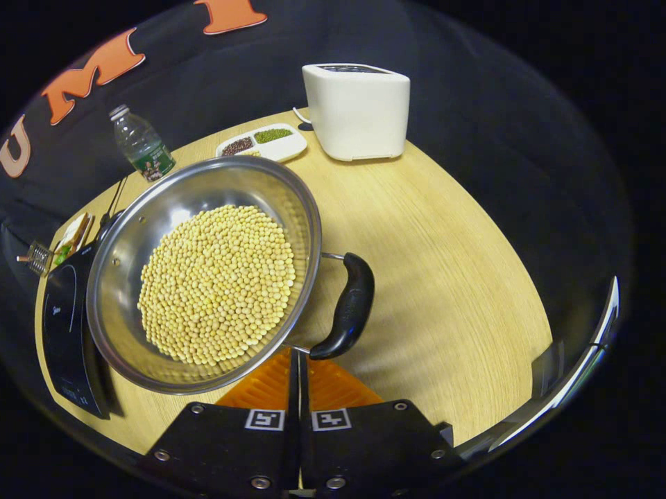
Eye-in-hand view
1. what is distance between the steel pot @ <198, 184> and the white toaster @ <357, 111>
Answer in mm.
216
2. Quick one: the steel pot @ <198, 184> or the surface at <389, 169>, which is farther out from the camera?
surface at <389, 169>
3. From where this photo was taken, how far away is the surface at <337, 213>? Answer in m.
0.254
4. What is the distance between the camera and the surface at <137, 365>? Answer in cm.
10.5
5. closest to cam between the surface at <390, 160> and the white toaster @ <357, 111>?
white toaster @ <357, 111>
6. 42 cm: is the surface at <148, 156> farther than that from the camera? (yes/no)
No
